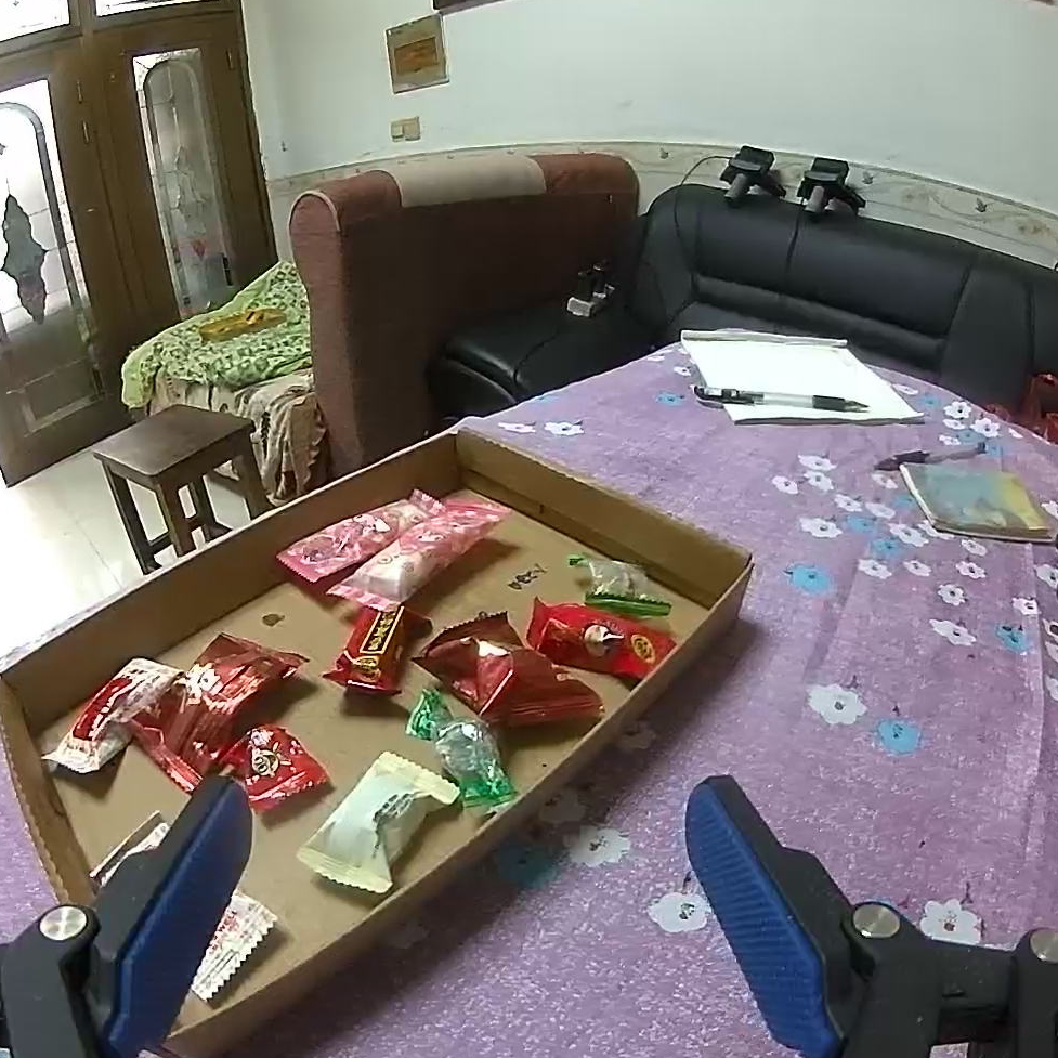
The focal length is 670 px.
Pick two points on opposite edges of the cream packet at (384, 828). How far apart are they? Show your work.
Physical size ≈ 2.7 cm
Edge pixels: (344, 798), (407, 845)
Size in pixels = √((407 - 344)² + (845 - 798)²) = 79 px
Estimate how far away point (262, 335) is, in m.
2.087
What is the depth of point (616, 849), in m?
0.218
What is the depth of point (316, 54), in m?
2.124
